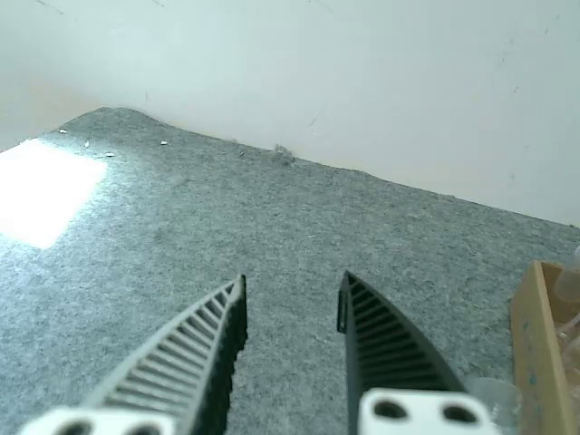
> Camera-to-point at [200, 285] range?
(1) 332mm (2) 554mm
1
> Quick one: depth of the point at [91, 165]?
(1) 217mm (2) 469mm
2
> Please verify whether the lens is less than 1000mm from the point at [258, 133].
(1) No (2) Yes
2
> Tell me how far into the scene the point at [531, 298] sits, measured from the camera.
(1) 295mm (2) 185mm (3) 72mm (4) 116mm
1
